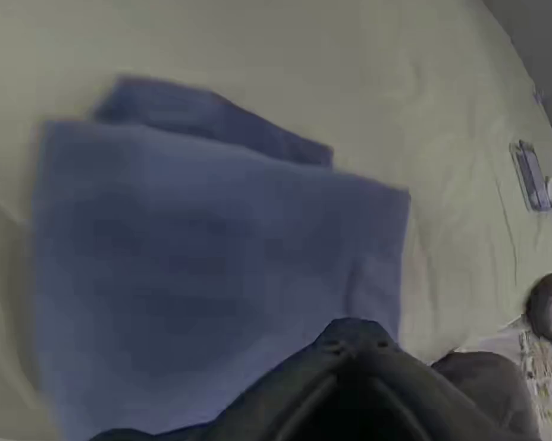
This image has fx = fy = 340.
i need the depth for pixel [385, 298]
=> about 25.1 cm
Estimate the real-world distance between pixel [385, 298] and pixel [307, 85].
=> about 18.7 cm
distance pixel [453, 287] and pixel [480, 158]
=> about 23.4 cm
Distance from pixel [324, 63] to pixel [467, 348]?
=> about 32.8 cm
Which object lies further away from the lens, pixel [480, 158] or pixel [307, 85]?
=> pixel [480, 158]
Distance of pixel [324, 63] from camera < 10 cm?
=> nope
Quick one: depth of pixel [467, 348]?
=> about 30.3 cm
